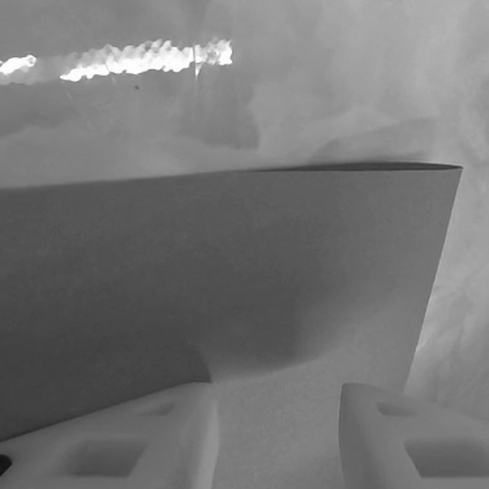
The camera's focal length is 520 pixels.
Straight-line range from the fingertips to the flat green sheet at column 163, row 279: 3 centimetres.
